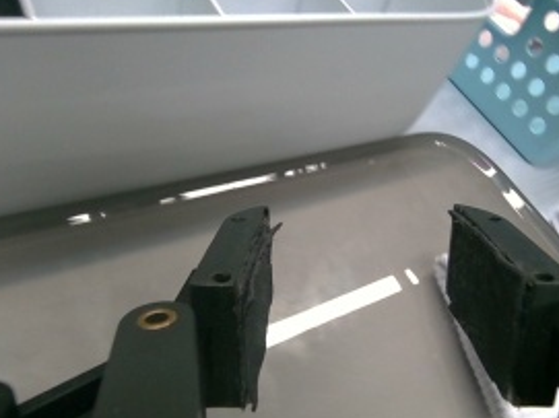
In this image, the depth of the surface at (46, 237) is roughly 158 millimetres.
The surface at (531, 365) appears at a camera distance of 68 millimetres.
The depth of the surface at (293, 89) is 163 millimetres.
Of the surface at (547, 136) and the surface at (36, 99), the one with the larger depth is the surface at (547, 136).
The depth of the surface at (21, 381) is 130 millimetres.
The surface at (50, 301) lies at roughly 146 millimetres from the camera.
The distance of the surface at (293, 89) from the surface at (36, 99) is about 81 millimetres.
The segment joining the surface at (50, 301) and the surface at (46, 237) has a length of 24 millimetres.
